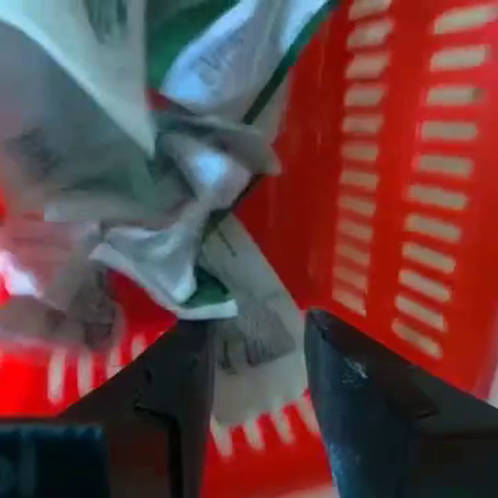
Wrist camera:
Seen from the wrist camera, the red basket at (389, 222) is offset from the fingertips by 3.2 cm right.
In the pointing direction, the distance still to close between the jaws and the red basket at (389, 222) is 1.3 cm.
